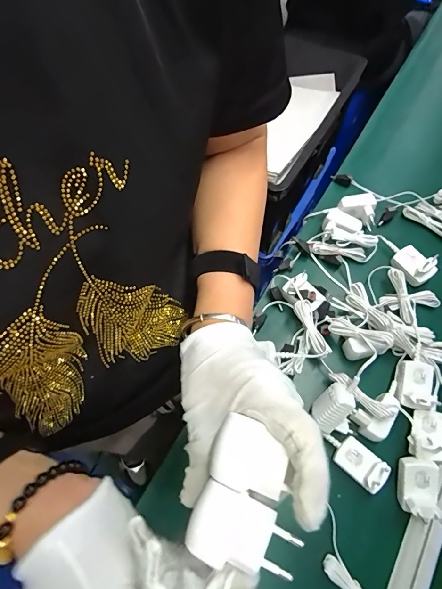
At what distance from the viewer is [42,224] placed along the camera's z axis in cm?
16.5

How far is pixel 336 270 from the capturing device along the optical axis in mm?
558

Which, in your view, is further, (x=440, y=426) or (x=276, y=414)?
(x=440, y=426)

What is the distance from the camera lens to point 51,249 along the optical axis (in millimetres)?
172

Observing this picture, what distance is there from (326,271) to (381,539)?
14.35 inches

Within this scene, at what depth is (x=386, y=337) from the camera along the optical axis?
1.452 ft

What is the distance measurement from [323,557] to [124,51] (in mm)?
506

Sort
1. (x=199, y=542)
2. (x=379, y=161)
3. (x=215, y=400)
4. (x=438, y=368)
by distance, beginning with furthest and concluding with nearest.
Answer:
(x=379, y=161) > (x=438, y=368) > (x=215, y=400) > (x=199, y=542)

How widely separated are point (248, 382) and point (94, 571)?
0.13 meters

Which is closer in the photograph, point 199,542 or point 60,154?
point 60,154

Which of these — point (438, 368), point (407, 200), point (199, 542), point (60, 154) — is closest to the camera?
point (60, 154)

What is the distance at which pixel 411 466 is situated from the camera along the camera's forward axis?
40.4 cm

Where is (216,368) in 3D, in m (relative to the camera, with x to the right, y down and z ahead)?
(-0.003, 0.050, 0.234)

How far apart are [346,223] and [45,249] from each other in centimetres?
50.0

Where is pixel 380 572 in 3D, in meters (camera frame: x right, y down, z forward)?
(0.186, 0.322, 0.398)

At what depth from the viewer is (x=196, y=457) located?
22.1 cm

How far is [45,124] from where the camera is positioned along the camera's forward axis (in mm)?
141

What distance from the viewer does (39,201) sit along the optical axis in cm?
16.0

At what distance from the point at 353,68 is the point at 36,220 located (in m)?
0.81

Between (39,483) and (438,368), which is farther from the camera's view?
(438,368)

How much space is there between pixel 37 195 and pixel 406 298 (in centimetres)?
51.4

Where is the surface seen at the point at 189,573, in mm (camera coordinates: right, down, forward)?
(-20, 173, 213)

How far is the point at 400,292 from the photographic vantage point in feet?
1.71
